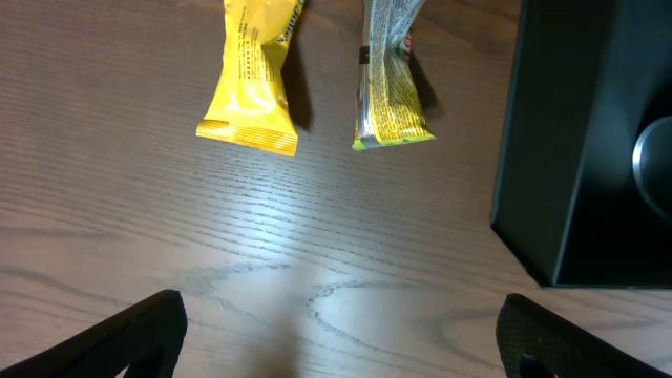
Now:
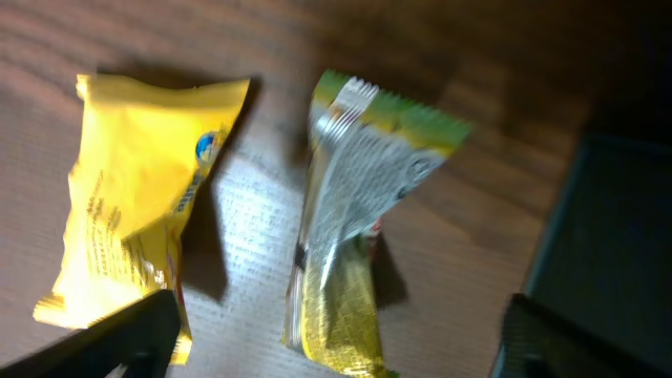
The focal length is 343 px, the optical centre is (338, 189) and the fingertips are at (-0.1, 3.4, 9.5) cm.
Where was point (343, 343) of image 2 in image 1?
[399, 104]
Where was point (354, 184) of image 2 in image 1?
out of view
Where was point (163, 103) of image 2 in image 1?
out of view
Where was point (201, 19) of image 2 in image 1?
out of view
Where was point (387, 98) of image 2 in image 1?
out of view
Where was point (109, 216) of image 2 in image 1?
[252, 33]
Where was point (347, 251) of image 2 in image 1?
[392, 52]
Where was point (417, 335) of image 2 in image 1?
[447, 130]
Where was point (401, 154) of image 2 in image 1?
out of view
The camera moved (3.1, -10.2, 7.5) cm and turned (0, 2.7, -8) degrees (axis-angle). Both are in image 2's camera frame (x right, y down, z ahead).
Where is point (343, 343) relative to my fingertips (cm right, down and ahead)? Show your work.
Match in image 1: (399, 104)
Lens distortion: small
Corrected for the turn = (399, 104) rotated by (0, -2.7, 8) degrees = (394, 113)
Shift in y = 113 - 343 = -230 px
Pixels from centre = 113 - 189 = -76 px
Depth = (focal length × move down - pixels from centre × move ahead) / shift = (343 × (-10.2) - (-76) × 7.5) / (-230) = (-3498.6 - (-570)) / (-230) = -2928.6 / (-230) = 12.7 cm
Right of the camera = (x - centre x) × depth / focal length = (343 - 338) × 12.7 / 343 = 0.2 cm
Down from the camera = (y - centre y) × depth / focal length = (343 - 189) × 12.7 / 343 = 5.7 cm
From the fingertips = (right, down, depth) - fingertips = (0.2, 5.7, 12.7) - (-0.1, 3.4, 9.5) = (0.3, 2.3, 3.2) cm
Is that point where the fingertips would close? no
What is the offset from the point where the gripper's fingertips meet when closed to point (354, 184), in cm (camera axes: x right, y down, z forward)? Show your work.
Match in image 1: out of view, so can't triangulate
Depth ≈ 10.7 cm
Right of the camera = (x - centre x) × depth / focal length = (354 - 338) × 10.7 / 343 = 0.5 cm
Down from the camera = (y - centre y) × depth / focal length = (184 - 189) × 10.7 / 343 = -0.2 cm
From the fingertips = (right, down, depth) - fingertips = (0.5, -0.2, 10.7) - (-0.1, 3.4, 9.5) = (0.6, -3.6, 1.2) cm
Is that point where the fingertips would close? no
